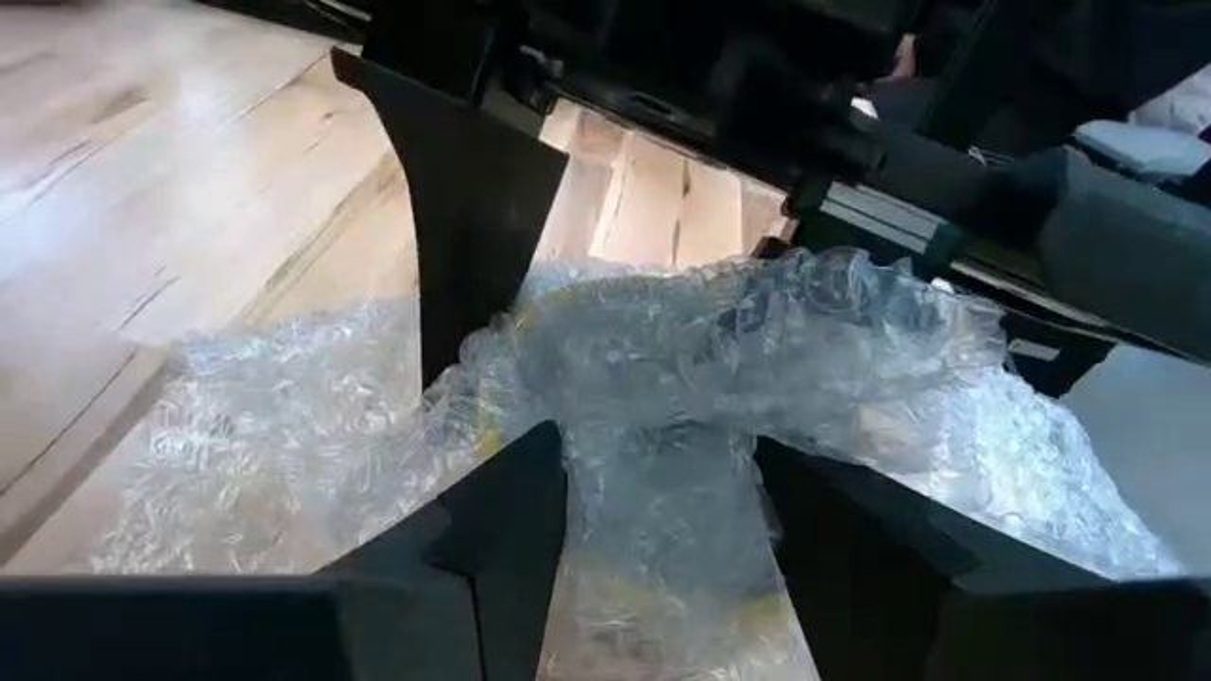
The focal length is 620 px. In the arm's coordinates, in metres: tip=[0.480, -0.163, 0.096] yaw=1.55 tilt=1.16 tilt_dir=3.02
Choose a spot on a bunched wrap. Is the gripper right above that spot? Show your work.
Bunched wrap: at (653, 454)
Going straight down, the gripper lands at: (667, 455)
Gap right in the image ≈ -0.005 m
Gap up in the image ≈ -0.005 m
Image right, in the arm's axes = (cos(yaw), sin(yaw)) = (cos(1.55), sin(1.55)) = (0.021, 1.000)
Image up, in the arm's axes = (-sin(yaw), cos(yaw)) = (-1.000, 0.021)
Move = gap right × image right + gap up × image up = -0.005 × (0.021, 1.000) + (-0.005) × (-1.000, 0.021) = (0.005, -0.005) m
Target = tip + move = (0.480, -0.163) + (0.005, -0.005) = (0.485, -0.168) m
Length of the move = √(0.005² + (-0.005)²) = 0.007 m
Lined up (within 0.02 m)? 0.007 < 0.02, so yes
